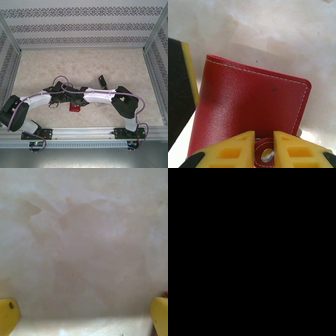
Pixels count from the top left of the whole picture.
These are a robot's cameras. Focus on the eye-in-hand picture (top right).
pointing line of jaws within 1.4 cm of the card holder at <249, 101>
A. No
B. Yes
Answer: A
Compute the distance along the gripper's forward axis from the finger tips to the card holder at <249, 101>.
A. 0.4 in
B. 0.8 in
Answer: A
